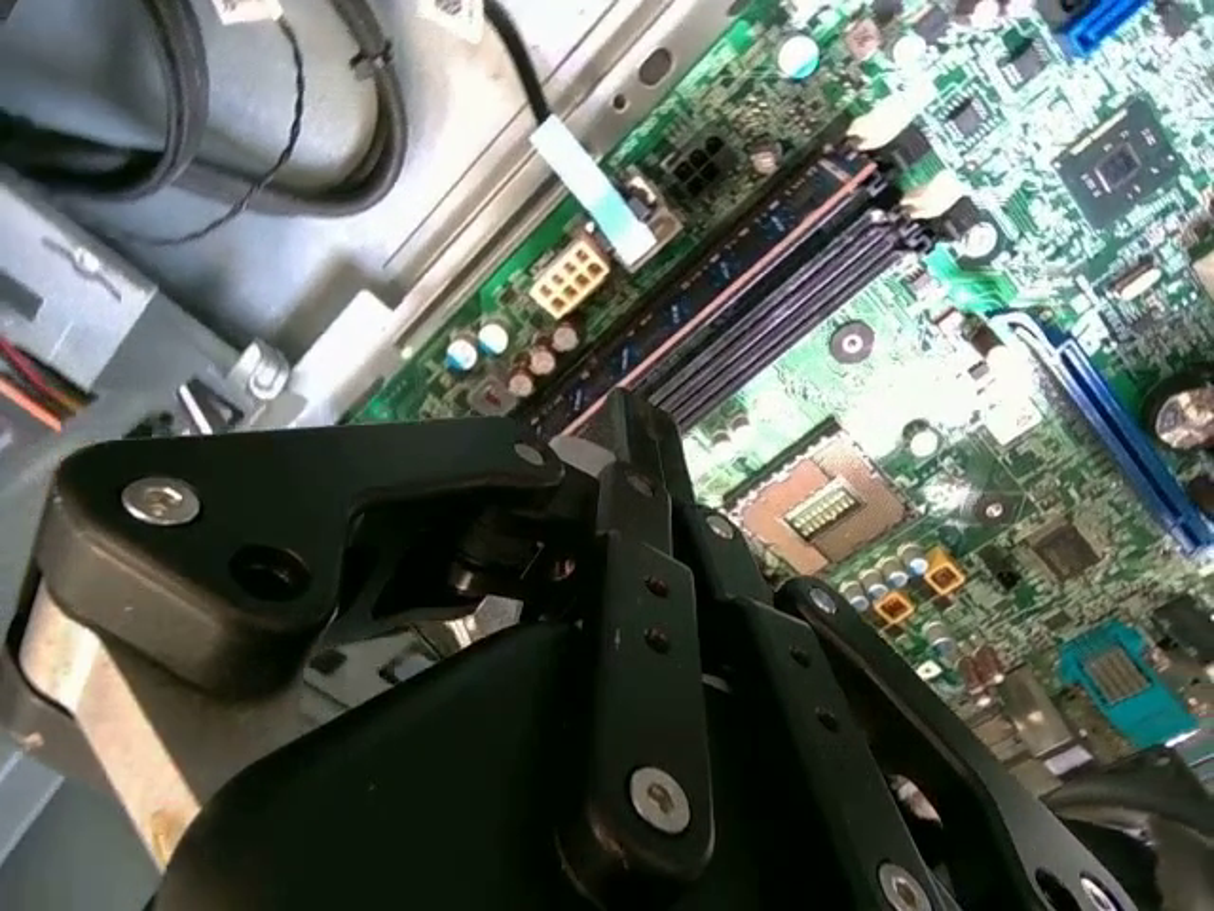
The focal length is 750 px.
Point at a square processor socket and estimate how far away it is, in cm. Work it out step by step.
Location: (824, 503)
Edge pixels: (774, 550), (871, 463)
Size in the image = √((871 − 774)² + (550 − 463)²) = 130 px
True size ≈ 4.0 cm
Depth = focal length × true size ÷ size in the image = 750 × 4.0 ÷ 130 = 23.1 cm
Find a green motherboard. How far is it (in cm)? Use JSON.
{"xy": [913, 460], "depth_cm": 22.0}
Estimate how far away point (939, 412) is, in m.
0.211
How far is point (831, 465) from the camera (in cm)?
22.0
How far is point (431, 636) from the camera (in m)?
0.252
